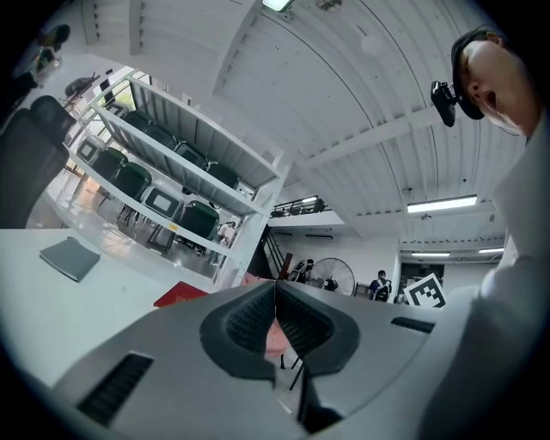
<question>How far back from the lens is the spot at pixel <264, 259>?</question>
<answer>The spot at pixel <264, 259> sits about 5.43 m away.</answer>
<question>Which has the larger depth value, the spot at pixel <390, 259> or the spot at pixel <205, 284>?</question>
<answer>It's the spot at pixel <390, 259>.</answer>
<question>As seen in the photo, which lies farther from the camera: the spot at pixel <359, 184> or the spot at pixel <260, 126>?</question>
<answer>The spot at pixel <359, 184>, it's more distant.</answer>
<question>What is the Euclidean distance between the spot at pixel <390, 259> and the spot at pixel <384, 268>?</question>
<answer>My estimate is 0.32 m.</answer>
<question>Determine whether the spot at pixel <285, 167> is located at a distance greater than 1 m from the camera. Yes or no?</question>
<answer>Yes</answer>
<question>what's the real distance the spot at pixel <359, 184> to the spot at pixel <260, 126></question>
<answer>That's roughly 2.15 m.</answer>
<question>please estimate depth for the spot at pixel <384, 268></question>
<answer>3.04 m from the camera.</answer>
